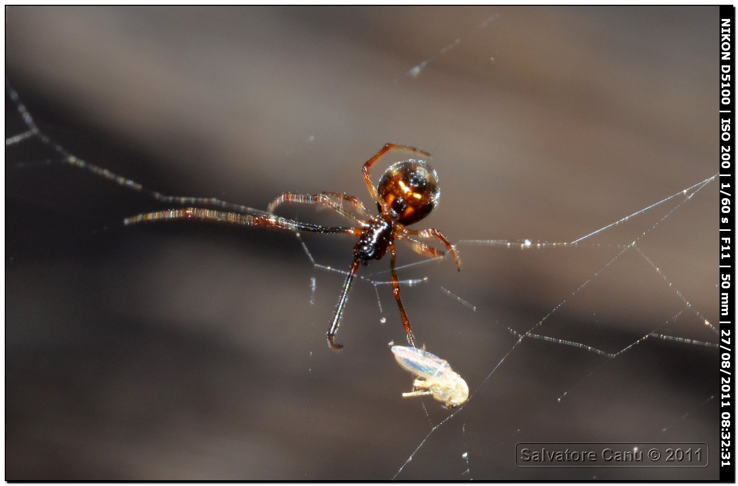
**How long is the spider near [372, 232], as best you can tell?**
0.013m.

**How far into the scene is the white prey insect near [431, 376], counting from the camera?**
0.017m.

